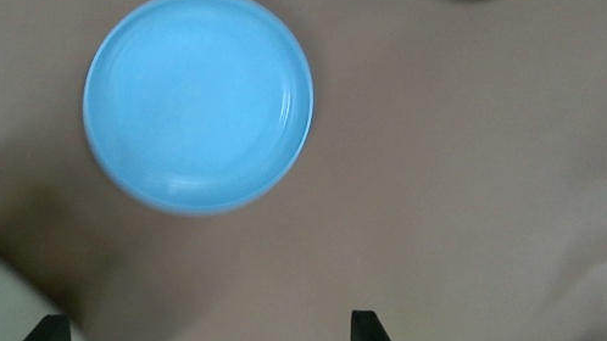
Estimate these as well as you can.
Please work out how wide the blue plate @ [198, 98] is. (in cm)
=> 20.1
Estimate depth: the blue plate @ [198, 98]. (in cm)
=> 42.6
